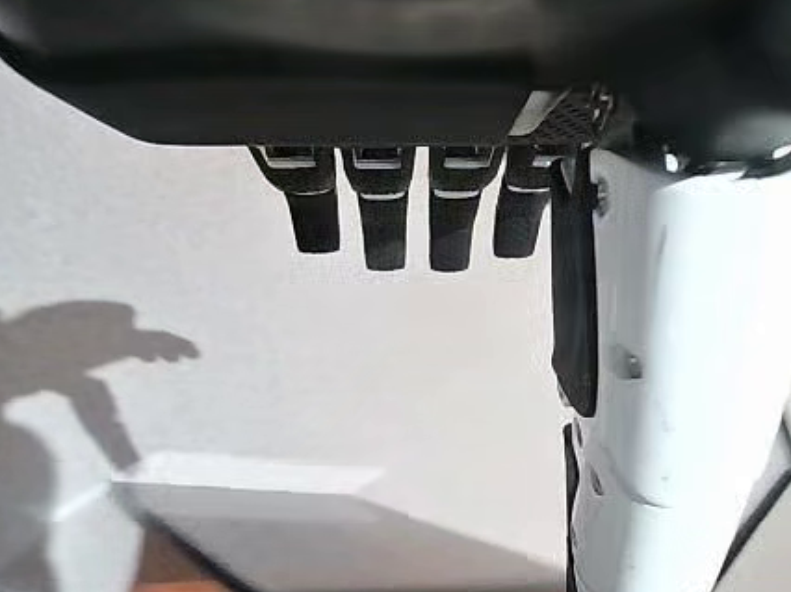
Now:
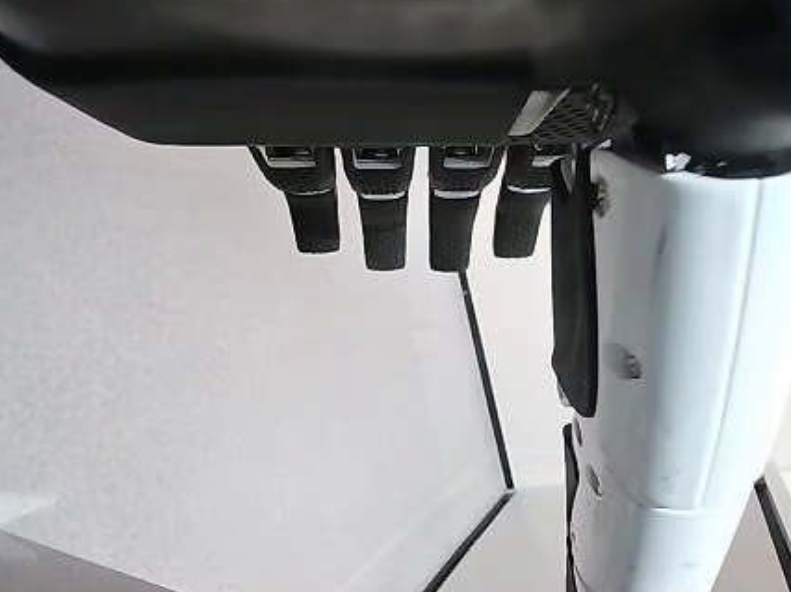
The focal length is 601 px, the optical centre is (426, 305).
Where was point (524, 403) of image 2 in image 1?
out of view
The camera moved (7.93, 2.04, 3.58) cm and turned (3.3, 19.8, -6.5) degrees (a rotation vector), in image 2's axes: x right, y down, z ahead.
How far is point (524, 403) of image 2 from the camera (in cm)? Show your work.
Same point in image 1: out of view, so can't triangulate
Depth by eye ≈ 154.5 cm
